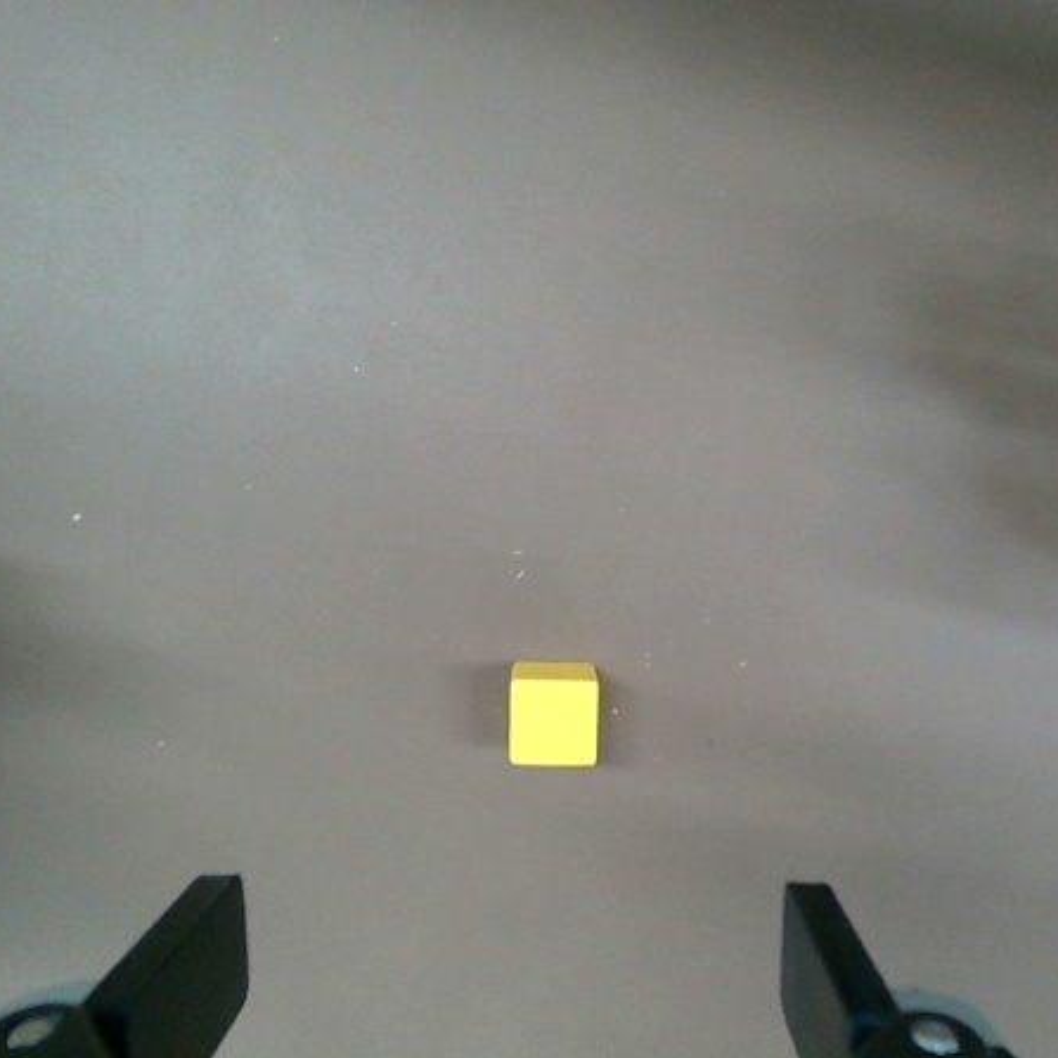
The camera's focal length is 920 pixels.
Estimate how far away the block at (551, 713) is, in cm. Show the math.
Real size ~ 4.9 cm
Opposite edges: (510, 713), (597, 713)
Size in pixels = 597 - 510 = 87 px
Depth = focal length * real size / size in pixels = 920 * 4.9 / 87 = 51.8 cm
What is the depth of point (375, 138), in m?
0.53
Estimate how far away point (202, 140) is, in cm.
52.7
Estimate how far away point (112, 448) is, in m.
0.55
